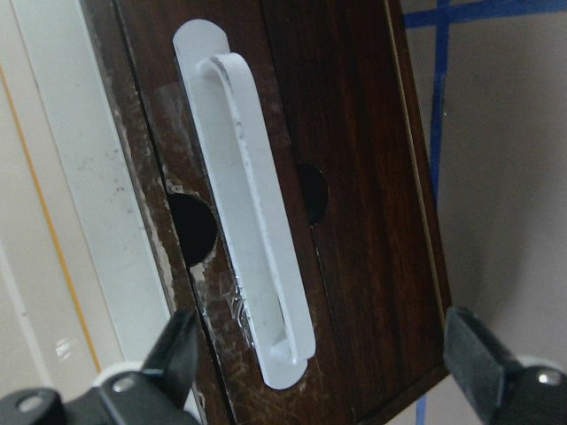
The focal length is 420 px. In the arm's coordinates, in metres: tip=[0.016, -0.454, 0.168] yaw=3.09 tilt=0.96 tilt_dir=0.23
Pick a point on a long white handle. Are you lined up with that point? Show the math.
Long white handle: pixel (217, 75)
Spot straight below the gripper: (546, 200)
Error right in the picture ≈ -0.090 m
Error up in the picture ≈ 0.078 m
Picture right, in the arm's axes = (cos(yaw), sin(yaw)) = (cos(3.09), sin(3.09)) = (-0.999, 0.052)
Picture up, in the arm's axes = (-sin(yaw), cos(yaw)) = (-0.052, -0.999)
Move = error right × picture right + error up × picture up = -0.090 × (-0.999, 0.052) + 0.078 × (-0.052, -0.999) = (0.086, -0.083) m
Goal = tip + move = (0.016, -0.454) + (0.086, -0.083) = (0.102, -0.537) m
Length of the move = √(0.086² + (-0.083)²) = 0.120 m
Lined up (within 0.02 m)? 0.120 ≥ 0.02, so no
